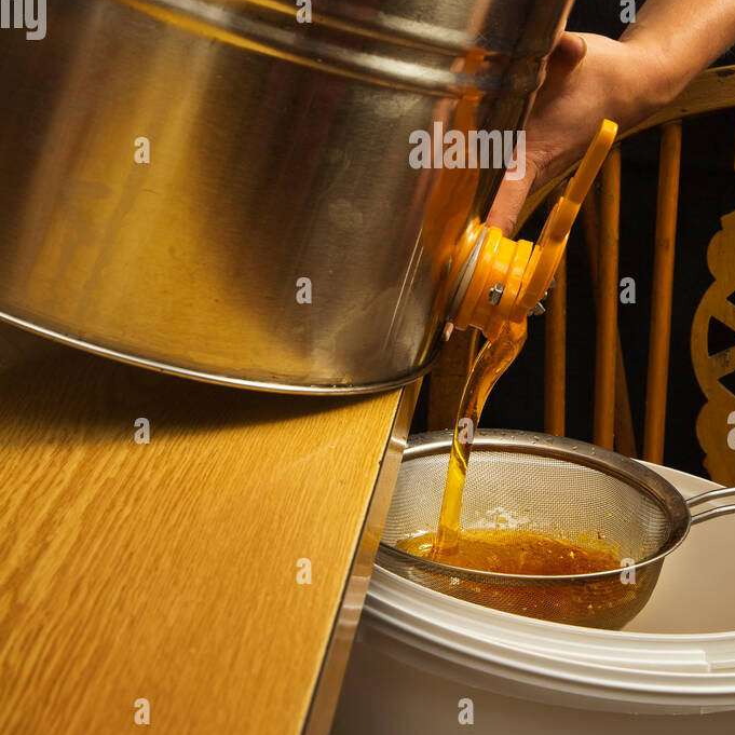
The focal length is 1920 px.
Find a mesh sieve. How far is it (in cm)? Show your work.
Pixel: (546, 509)
Opposite edges: (393, 501), (678, 543)
Span in pixels = √((678 - 393)² + (543 - 501)²) = 288 px
Real span ≈ 17.6 cm
Distance = focal length × real span / span in pixels = 1920 × 17.6 / 288 = 117.3 cm
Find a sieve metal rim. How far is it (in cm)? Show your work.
Pixel: (560, 452)
Opposite edges: (383, 540), (685, 504)
Span in pixels = √((685 - 383)² + (540 - 504)²) = 304 px
Real span ≈ 19.0 cm
Distance = focal length × real span / span in pixels = 1920 × 19.0 / 304 = 120.0 cm
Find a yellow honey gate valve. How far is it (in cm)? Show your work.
Pixel: (519, 259)
Opposite edges: (447, 336), (615, 124)
Span in pixels = √((615 - 447)² + (336 - 124)²) = 270 px
Real span ≈ 13.9 cm
Distance = focal length × real span / span in pixels = 1920 × 13.9 / 270 = 98.8 cm
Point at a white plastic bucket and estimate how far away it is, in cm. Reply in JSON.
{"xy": [591, 708], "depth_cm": 96.4}
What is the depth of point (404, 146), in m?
0.890
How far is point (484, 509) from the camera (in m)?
1.218
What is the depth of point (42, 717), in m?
0.717
